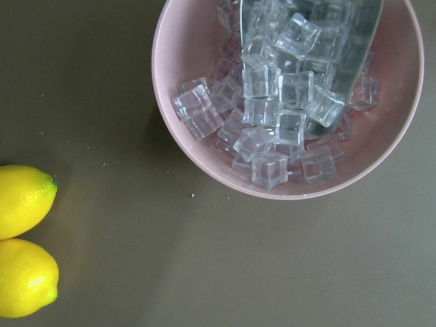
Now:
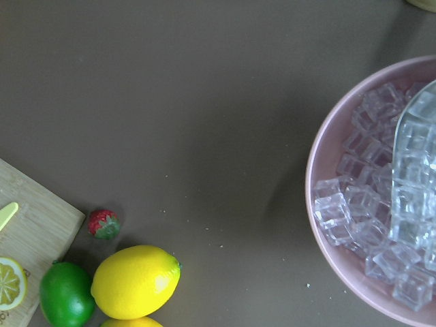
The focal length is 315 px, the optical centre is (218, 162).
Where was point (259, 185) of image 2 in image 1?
[140, 99]
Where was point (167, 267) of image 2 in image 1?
[38, 183]
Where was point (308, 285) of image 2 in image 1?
[193, 195]
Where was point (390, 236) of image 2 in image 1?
[244, 119]
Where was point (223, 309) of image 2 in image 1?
[110, 228]
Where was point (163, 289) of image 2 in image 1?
[33, 203]
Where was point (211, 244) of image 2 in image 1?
[94, 163]
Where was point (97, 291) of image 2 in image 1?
out of view
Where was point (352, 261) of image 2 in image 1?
[223, 158]
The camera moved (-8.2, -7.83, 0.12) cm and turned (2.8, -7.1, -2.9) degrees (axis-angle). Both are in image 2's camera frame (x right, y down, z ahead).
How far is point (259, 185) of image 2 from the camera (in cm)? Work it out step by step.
Match in image 1: (140, 99)
Lens distortion: small
With the camera's turn undone = (140, 99) rotated by (-2.8, 7.1, 2.9) degrees = (184, 113)
Disparity in x = 184 - 259 = -75 px
Pixels from centre = 184 - 218 = -34 px
Depth = (focal length × move right - pixels from centre × move ahead) / disparity = (315 × (-8.2) - (-34) × 0.12) / (-75) = (-2583 - (-4.08)) / (-75) = -2578.92 / (-75) = 34.4 cm
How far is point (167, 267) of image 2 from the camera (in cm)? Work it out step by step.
Match in image 1: (38, 183)
Lens distortion: small
With the camera's turn undone = (38, 183) rotated by (-2.8, 7.1, 2.9) degrees = (85, 189)
Disparity in x = 85 - 167 = -82 px
Pixels from centre = 85 - 218 = -133 px
Depth = (focal length × move right - pixels from centre × move ahead) / disparity = (315 × (-8.2) - (-133) × 0.12) / (-82) = (-2583 - (-15.96)) / (-82) = -2567.04 / (-82) = 31.3 cm
